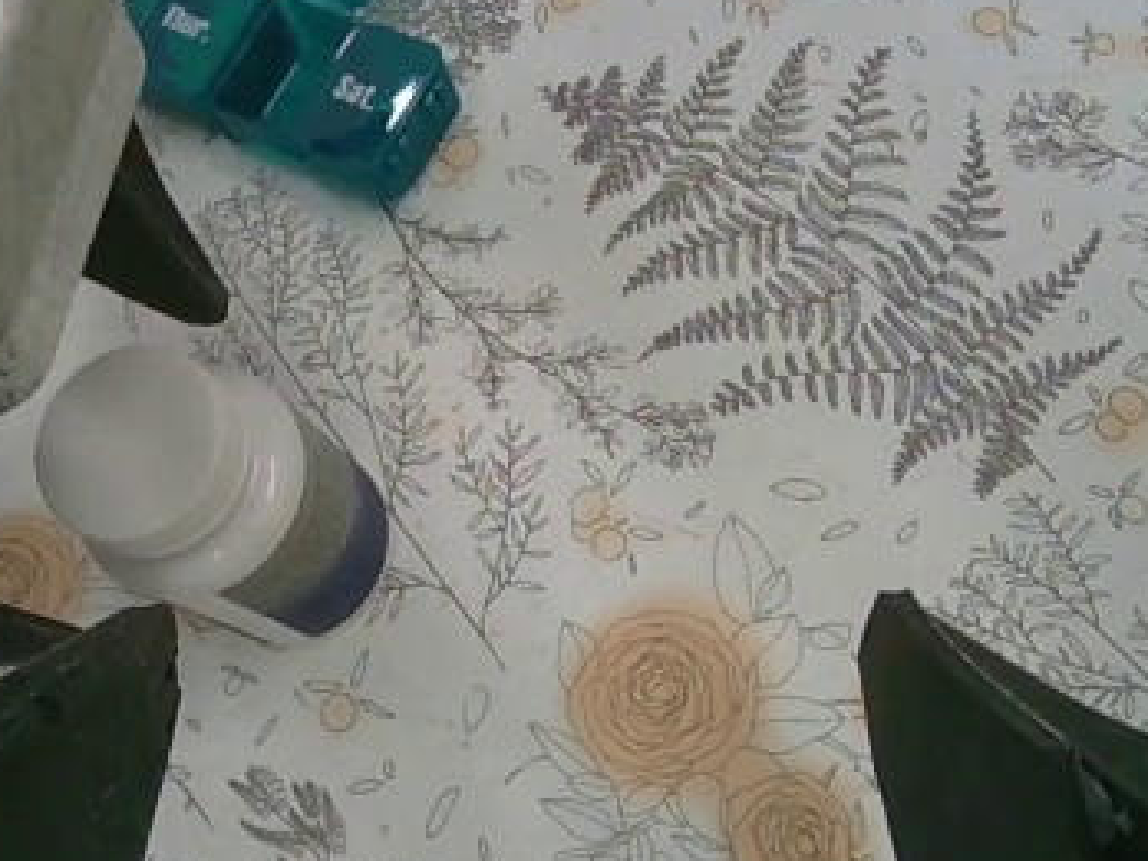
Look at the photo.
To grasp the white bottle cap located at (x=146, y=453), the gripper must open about 4.1 cm.
